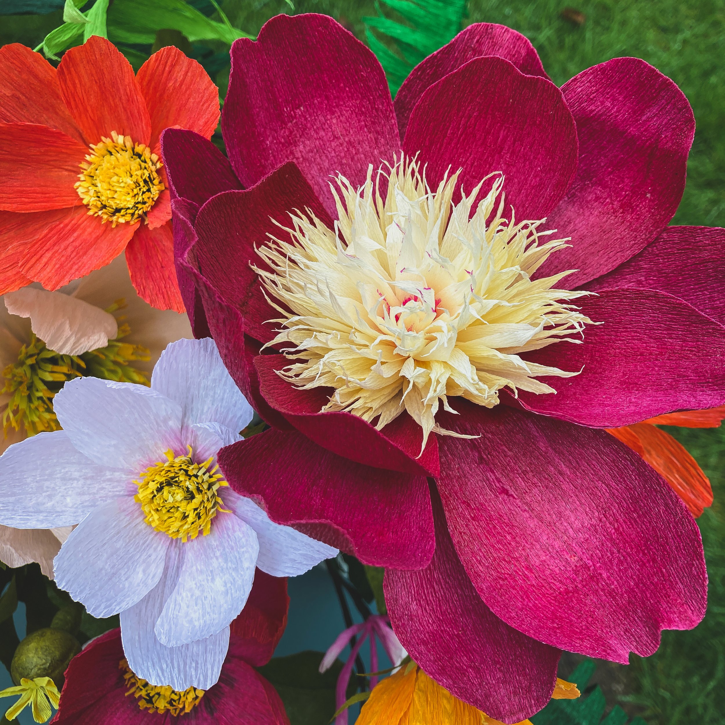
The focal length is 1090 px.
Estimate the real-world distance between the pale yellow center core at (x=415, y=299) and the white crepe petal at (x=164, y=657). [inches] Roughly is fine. That's roughly 5 in.
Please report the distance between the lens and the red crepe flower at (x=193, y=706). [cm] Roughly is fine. I'd say 39 cm.
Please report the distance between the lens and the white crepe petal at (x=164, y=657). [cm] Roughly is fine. It's about 33 cm away.
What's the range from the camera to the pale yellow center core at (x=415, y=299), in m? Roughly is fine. 0.35 m.
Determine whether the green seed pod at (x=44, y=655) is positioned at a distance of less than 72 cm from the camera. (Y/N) Y.
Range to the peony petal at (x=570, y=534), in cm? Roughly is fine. About 33 cm.
